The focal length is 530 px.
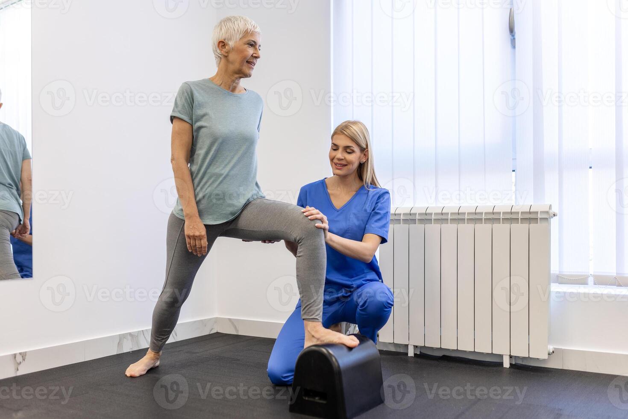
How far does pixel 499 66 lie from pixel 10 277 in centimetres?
247

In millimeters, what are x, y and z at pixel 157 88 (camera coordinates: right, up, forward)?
(-902, 698, 3047)

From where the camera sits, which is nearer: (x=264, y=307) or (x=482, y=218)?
(x=482, y=218)

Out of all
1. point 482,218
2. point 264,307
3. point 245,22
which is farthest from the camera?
point 264,307

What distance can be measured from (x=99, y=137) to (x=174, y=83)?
66 centimetres

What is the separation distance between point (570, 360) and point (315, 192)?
1.37 m

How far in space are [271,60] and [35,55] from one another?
4.51 ft

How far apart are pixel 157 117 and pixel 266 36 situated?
88 cm

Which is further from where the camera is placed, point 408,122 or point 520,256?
point 408,122

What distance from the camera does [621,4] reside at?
7.62ft

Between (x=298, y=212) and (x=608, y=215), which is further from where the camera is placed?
(x=608, y=215)

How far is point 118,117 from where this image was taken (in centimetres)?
281

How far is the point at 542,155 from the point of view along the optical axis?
2490mm

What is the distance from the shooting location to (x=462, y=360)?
254 centimetres

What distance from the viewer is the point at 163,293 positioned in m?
2.11

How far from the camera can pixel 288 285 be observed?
10.4ft

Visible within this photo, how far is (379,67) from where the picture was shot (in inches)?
115

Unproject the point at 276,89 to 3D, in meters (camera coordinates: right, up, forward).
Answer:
(-0.24, 0.75, 3.31)

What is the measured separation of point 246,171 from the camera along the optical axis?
2039 mm

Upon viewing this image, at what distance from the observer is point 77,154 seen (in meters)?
2.58

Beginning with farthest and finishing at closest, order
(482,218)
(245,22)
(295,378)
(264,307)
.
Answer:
1. (264,307)
2. (482,218)
3. (245,22)
4. (295,378)

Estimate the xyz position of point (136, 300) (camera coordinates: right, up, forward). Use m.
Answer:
(-0.96, -0.49, 2.86)

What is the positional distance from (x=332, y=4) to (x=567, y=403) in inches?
94.1
